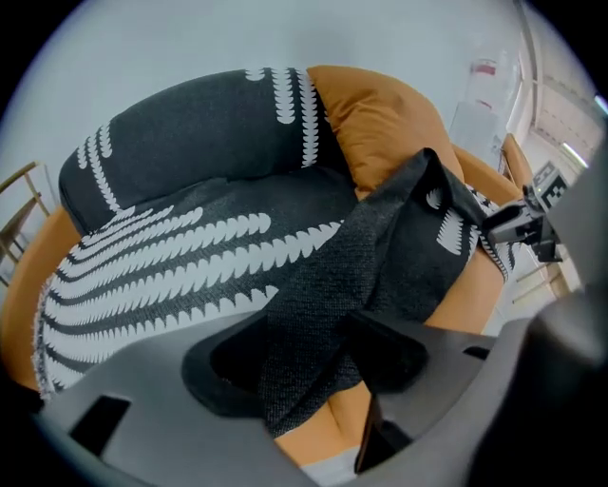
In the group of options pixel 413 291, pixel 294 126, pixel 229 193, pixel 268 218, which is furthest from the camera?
pixel 294 126

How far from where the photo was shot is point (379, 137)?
0.700 ft

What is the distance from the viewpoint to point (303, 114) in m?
0.29

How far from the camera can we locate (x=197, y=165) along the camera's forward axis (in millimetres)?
278

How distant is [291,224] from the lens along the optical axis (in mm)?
212

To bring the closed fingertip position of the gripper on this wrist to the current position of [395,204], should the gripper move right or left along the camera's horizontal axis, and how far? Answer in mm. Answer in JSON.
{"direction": "right", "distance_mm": 116}

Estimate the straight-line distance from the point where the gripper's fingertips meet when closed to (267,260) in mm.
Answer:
89

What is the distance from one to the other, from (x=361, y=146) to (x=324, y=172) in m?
0.13

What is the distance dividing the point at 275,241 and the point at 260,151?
27.5cm

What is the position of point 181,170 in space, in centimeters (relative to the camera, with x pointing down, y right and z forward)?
(-17.9, -31.4, 26.9)

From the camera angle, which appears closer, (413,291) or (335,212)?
(413,291)

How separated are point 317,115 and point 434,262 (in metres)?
0.42

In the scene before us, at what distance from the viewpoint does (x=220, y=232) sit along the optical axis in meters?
0.19

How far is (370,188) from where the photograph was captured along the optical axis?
9.26 inches

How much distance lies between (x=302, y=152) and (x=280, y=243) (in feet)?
1.00

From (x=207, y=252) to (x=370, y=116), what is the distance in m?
0.36

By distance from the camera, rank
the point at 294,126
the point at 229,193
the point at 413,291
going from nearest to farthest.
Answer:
the point at 413,291 < the point at 229,193 < the point at 294,126

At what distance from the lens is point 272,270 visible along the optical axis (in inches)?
6.44

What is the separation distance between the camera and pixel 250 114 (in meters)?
0.26

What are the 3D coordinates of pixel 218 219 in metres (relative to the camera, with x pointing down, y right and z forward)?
(-0.037, -0.144, 0.208)

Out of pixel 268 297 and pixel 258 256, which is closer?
pixel 268 297

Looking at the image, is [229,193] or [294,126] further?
[294,126]

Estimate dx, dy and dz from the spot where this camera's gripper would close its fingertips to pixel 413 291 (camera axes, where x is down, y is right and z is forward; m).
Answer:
(0.005, 0.117, 0.030)

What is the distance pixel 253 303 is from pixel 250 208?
0.529 feet

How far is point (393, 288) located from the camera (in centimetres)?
14.3

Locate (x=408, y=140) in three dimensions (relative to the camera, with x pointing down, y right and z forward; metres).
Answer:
(-0.202, 0.201, 0.213)
